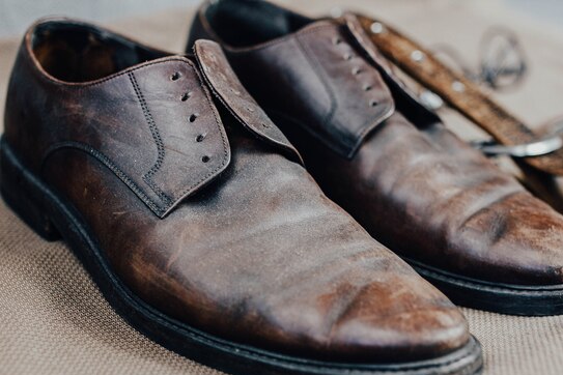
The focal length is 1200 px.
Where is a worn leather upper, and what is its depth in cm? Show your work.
Pixel: (213, 204)
Edge pixels: (17, 58), (433, 356)
Size in the image = sqrt((433 - 17)^2 + (356 - 58)^2) = 512 px
Real size ≈ 23.4 cm
Depth = focal length * real size / size in the image = 1200 * 23.4 / 512 = 54.8 cm
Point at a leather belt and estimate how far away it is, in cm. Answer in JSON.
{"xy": [503, 127], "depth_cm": 72.4}
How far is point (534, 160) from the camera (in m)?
0.709
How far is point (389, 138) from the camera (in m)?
0.620
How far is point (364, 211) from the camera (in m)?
0.614
